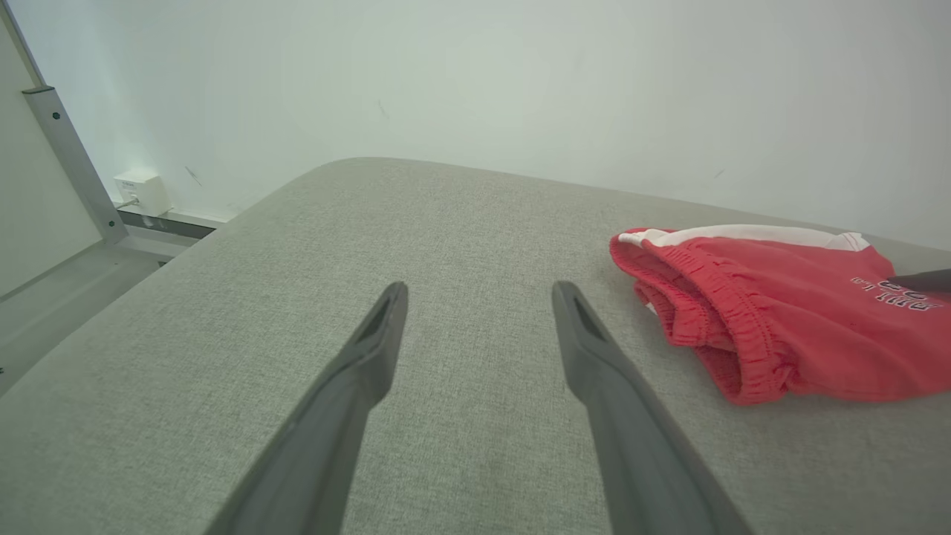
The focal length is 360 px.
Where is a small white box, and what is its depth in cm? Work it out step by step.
Position in the image: (140, 183)
Edge pixels: (134, 170), (152, 216)
Apparent size = √((152 − 134)² + (216 − 170)²) = 49 px
True size ≈ 11.0 cm
Distance from the camera = focal length × true size ÷ apparent size = 360 × 11.0 ÷ 49 = 80.8 cm
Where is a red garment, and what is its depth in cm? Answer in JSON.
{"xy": [793, 320], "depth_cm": 18.7}
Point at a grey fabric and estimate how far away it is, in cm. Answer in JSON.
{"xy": [143, 414], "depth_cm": 18.7}
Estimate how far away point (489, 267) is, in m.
0.286
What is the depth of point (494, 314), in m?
0.248
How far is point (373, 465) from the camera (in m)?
0.175
